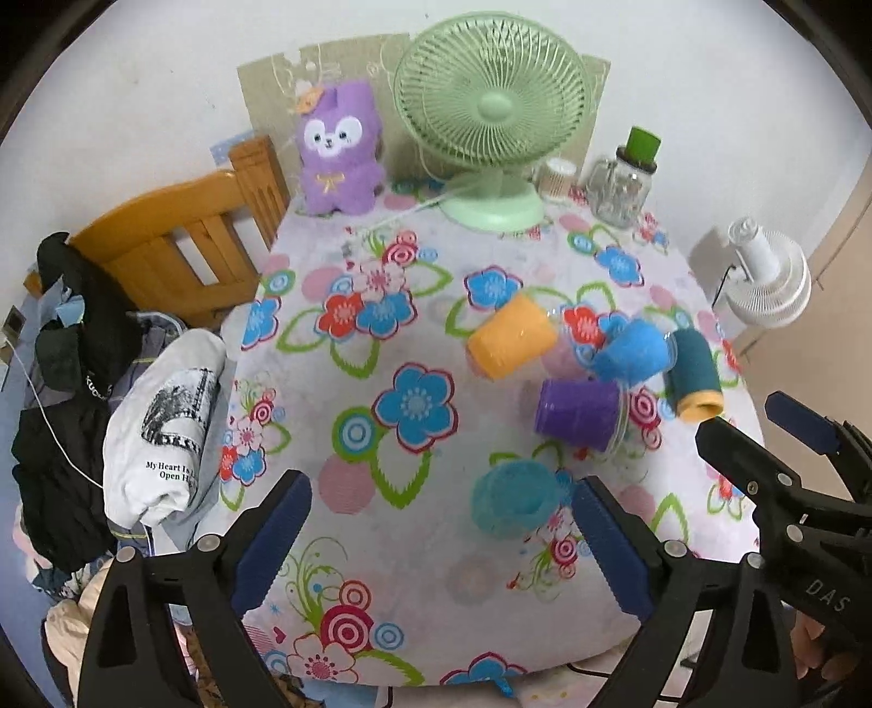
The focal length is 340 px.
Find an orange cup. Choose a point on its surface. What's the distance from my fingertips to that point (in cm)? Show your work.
Where the fingertips would meet: at (438, 467), depth ≈ 13.1 cm
Orange cup: at (510, 341), depth ≈ 31.6 cm
Ahead = object depth − fingertip depth = 31.6 − 13.1 = 18.5 cm
Right of the fingertips ≈ 6.8 cm
Down from the fingertips ≈ -7.2 cm
Straight-line distance = √(ahead² + right² + down²) = √(18.5² + 6.8² + (-7.2)²) = 21.0 cm
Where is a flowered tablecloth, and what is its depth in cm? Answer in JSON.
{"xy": [382, 436], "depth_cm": 32.9}
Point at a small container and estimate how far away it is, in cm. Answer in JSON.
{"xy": [556, 177], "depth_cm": 47.5}
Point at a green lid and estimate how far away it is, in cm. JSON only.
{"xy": [643, 145], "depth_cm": 35.2}
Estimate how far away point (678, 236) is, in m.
0.665
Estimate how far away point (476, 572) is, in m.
0.270
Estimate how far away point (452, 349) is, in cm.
37.5
